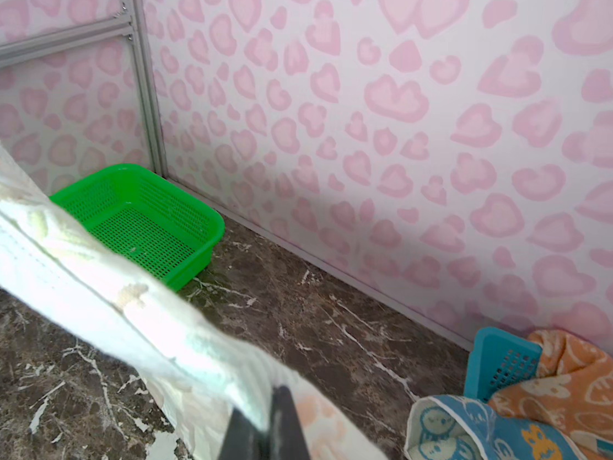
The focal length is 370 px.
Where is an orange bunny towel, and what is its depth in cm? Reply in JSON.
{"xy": [585, 395], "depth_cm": 50.5}
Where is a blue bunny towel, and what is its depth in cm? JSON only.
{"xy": [463, 443], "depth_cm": 44.5}
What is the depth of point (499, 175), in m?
0.542
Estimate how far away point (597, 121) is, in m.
0.449
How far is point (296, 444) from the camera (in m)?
0.072
